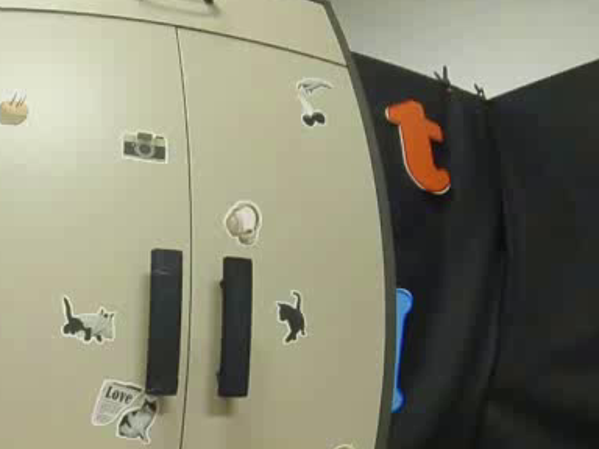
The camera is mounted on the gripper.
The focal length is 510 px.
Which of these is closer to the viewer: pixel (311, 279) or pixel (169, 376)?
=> pixel (169, 376)
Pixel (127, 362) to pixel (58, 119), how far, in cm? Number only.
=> 28.1
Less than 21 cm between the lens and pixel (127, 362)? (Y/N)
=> N
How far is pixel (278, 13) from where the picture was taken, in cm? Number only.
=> 68.0
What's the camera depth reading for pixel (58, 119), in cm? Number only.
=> 44.9
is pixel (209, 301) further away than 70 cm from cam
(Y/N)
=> N
